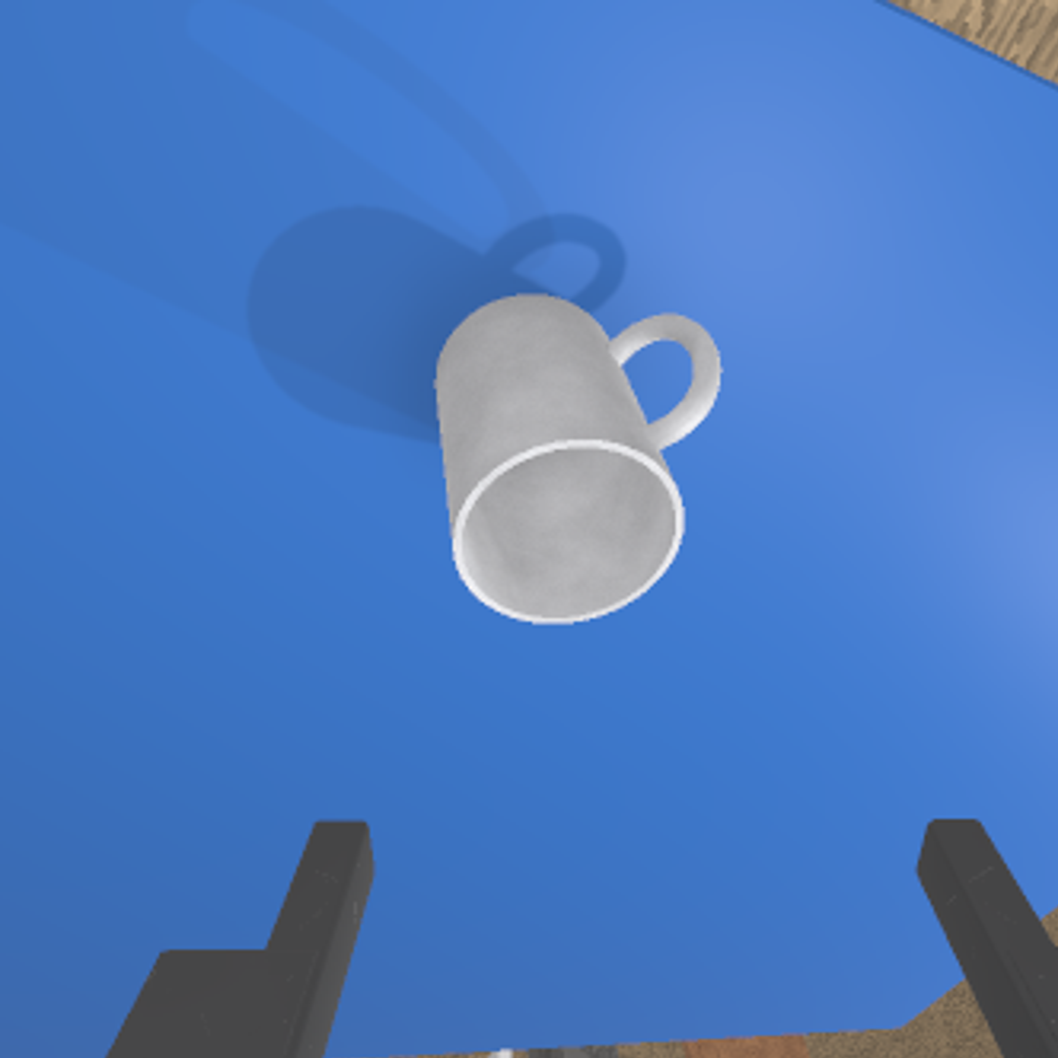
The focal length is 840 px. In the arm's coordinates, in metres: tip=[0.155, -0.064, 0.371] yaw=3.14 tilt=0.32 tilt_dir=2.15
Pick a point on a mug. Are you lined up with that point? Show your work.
Mug: at (562, 501)
Where the gripper would land: (473, 193)
Error right in the picture ≈ 0.027 m
Error up in the picture ≈ -0.121 m
Picture right, in the arm's axes = (cos(yaw), sin(yaw)) = (cos(3.14), sin(3.14)) = (-1.000, 0.002)
Picture up, in the arm's axes = (-sin(yaw), cos(yaw)) = (-0.002, -1.000)
Move = error right * picture right + error up * picture up = 0.027 * (-1.000, 0.002) + (-0.121) * (-0.002, -1.000) = (-0.027, 0.121) m
Target = tip + move = (0.155, -0.064) + (-0.027, 0.121) = (0.128, 0.057) m
Distance to move = sqrt((-0.027)^2 + 0.121^2) = 0.124 m
Lined up (within 0.02 m)? 0.124 >= 0.02, so no
